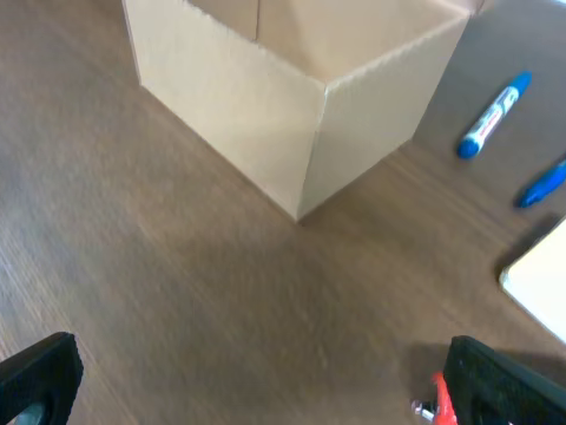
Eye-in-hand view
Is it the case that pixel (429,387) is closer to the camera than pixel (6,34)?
Yes.
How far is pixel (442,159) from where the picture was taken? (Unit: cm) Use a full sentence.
Pixel (442,159) sits 30.5 centimeters from the camera.
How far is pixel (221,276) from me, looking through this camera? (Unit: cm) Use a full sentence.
Relative to the camera, pixel (221,276) sits at a depth of 22.7 centimeters.
